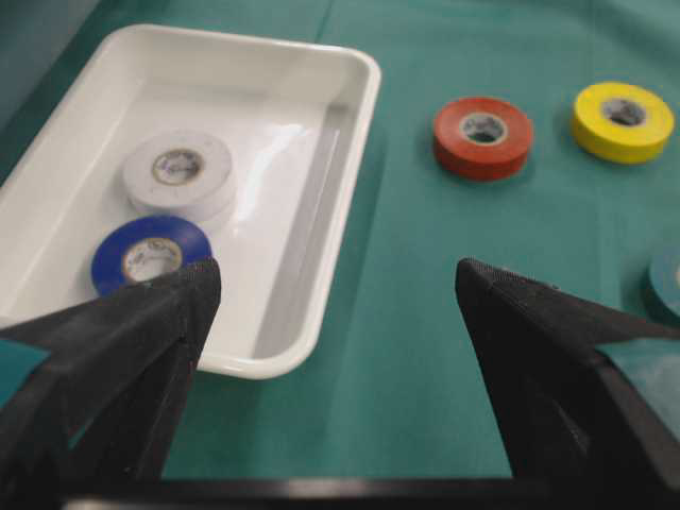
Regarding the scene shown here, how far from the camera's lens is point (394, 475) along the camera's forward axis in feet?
1.195

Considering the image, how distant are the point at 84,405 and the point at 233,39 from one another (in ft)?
1.583

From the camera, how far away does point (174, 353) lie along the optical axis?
0.141 meters

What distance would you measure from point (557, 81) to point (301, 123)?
22.2cm

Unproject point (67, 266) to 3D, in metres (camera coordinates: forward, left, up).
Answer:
(0.450, 0.174, -0.010)

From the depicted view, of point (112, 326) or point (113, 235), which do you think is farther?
point (113, 235)

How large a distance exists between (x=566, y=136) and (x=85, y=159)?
370mm

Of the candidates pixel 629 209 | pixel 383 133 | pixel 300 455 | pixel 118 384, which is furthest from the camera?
pixel 383 133

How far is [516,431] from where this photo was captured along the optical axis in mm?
129

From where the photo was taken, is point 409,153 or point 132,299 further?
point 409,153

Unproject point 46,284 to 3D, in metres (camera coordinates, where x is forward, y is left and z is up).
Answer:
(0.441, 0.185, -0.022)

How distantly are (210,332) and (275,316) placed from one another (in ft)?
0.136

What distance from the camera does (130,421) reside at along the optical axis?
0.131 metres

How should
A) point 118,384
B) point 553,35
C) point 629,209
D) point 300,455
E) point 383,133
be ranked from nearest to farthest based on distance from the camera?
point 118,384, point 300,455, point 629,209, point 383,133, point 553,35

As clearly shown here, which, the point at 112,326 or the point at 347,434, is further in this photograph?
the point at 347,434

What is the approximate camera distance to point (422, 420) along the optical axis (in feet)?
1.261

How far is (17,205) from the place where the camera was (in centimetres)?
44.1

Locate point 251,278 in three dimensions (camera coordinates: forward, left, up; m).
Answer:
(0.445, 0.051, -0.018)

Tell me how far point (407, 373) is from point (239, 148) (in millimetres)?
225

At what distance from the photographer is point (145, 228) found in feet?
1.450

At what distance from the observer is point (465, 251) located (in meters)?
0.460

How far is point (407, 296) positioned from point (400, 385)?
63 mm

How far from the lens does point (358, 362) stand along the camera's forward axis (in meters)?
0.407
